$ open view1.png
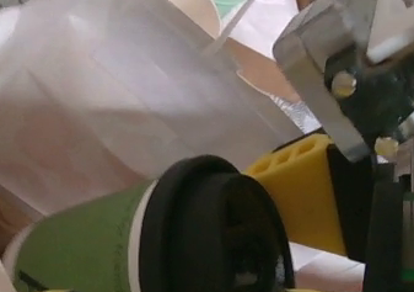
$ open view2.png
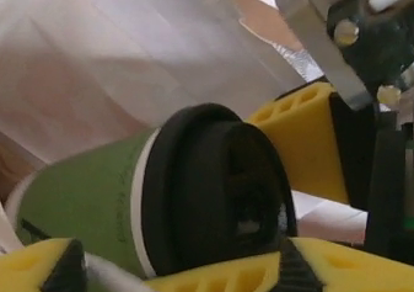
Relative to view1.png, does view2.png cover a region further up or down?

Down

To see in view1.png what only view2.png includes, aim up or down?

Down

